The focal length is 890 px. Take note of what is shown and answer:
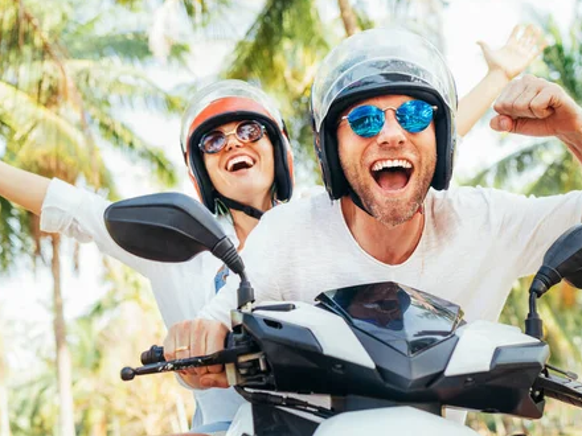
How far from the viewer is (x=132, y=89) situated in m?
20.2

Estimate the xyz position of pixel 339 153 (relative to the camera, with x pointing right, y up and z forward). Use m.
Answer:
(0.12, 0.16, 2.20)

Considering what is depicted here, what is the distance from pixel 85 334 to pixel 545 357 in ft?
155

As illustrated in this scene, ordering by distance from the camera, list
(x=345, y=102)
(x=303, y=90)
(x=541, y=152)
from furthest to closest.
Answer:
(x=541, y=152), (x=303, y=90), (x=345, y=102)

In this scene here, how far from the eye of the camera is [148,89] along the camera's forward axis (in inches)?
786

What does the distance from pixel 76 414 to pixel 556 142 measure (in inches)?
1339

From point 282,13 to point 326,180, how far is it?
46.6 ft

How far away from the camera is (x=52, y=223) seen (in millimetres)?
3296

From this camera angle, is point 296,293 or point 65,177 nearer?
point 296,293

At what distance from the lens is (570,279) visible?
6.46 ft

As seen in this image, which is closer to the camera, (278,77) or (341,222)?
(341,222)

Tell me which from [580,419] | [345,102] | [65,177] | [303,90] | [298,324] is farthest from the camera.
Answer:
[580,419]

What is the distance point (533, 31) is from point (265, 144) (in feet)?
4.89

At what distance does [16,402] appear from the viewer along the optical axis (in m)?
63.0

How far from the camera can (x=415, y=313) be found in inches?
67.1

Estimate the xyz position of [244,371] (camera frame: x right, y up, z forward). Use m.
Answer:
(-0.09, -0.31, 1.79)

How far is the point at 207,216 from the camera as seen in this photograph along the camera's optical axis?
6.00ft

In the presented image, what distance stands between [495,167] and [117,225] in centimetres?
2475

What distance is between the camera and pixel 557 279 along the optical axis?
6.26 feet

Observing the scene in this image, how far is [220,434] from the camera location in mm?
2675

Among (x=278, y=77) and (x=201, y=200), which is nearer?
(x=201, y=200)

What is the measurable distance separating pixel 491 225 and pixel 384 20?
13.8m

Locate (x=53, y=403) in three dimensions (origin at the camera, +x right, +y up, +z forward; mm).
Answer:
(-14138, -11065, 52723)
